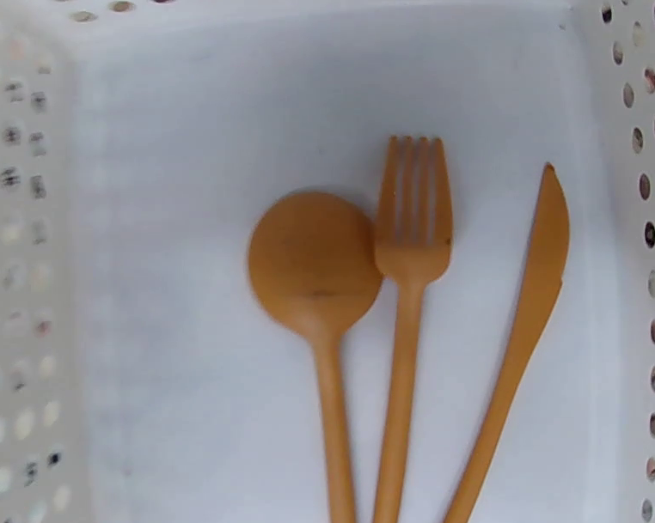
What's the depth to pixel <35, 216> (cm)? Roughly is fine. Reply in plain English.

Measured from the camera, pixel <35, 216> is 17 cm away.

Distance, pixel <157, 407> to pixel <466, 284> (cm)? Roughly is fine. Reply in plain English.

Measured in 3D, the distance from pixel <157, 407> to pixel <466, 284> is 11 cm.

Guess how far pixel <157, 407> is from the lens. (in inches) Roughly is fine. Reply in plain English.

The distance between the lens and pixel <157, 407> is 7 in.

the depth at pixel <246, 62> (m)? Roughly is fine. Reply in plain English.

In camera coordinates, pixel <246, 62> has a depth of 0.19 m.

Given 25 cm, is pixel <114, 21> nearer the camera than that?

Yep.

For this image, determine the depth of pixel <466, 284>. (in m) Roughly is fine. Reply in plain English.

Pixel <466, 284> sits 0.18 m from the camera.

